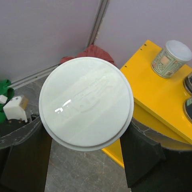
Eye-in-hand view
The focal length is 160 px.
Not the length, the width: how wide is the short white-lidded can located at (86, 103)?
0.066 m.
